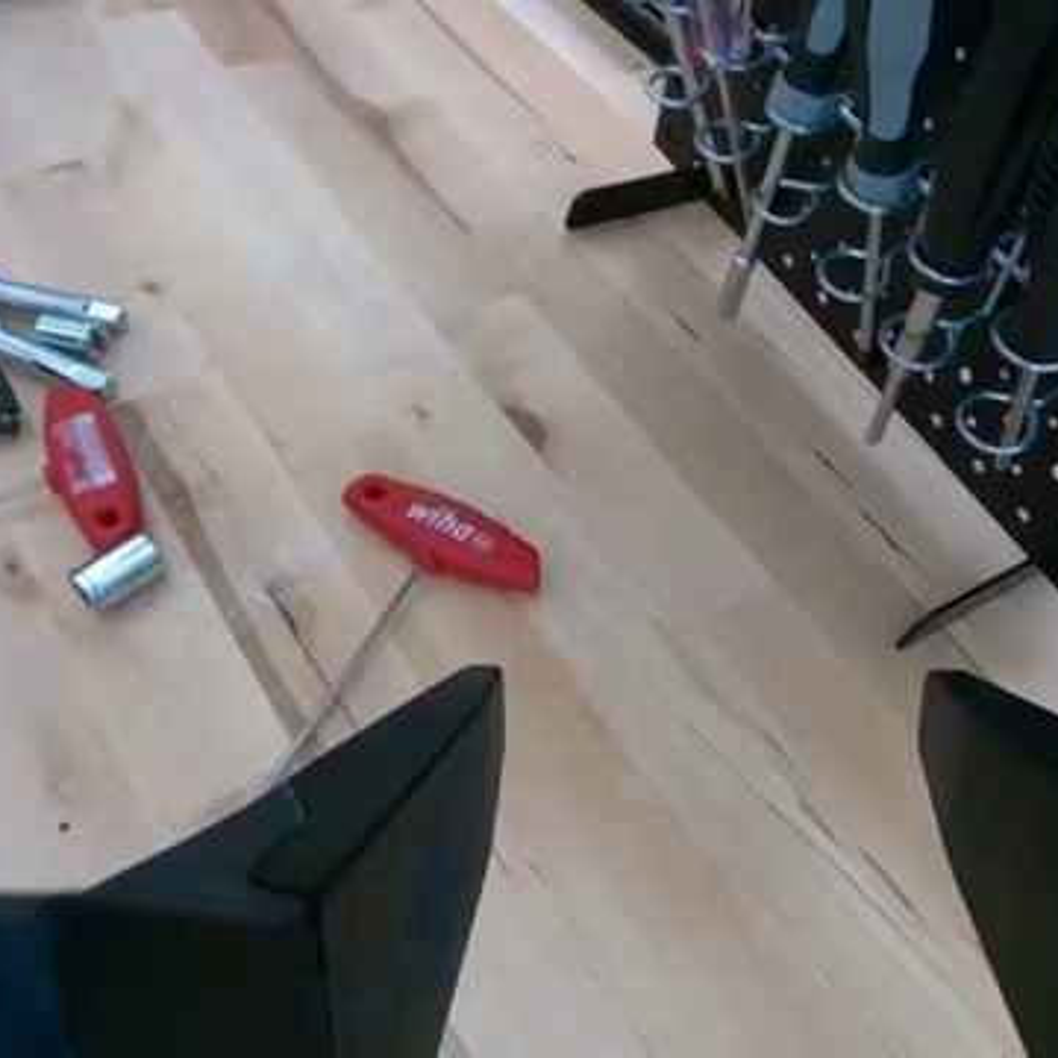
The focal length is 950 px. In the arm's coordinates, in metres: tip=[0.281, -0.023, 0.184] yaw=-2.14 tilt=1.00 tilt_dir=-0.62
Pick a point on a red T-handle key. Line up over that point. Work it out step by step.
Red T-handle key: pixel (439, 536)
Where the gripper would land: (617, 1008)
Offset right in the image ≈ -0.065 m
Offset up in the image ≈ 0.146 m
Image right, in the arm's axes = (cos(yaw), sin(yaw)) = (cos(-2.14), sin(-2.14)) = (-0.539, -0.842)
Image up, in the arm's axes = (-sin(yaw), cos(yaw)) = (0.842, -0.539)
Move = offset right · image right + offset up · image up = -0.065 · (-0.539, -0.842) + 0.146 · (0.842, -0.539) = (0.158, -0.024) m
New position = tip + move = (0.281, -0.023) + (0.158, -0.024) = (0.439, -0.047) m
Distance to move = √(0.158² + (-0.024)²) = 0.160 m
Already lined up (within 0.02 m)? 0.160 ≥ 0.02, so no
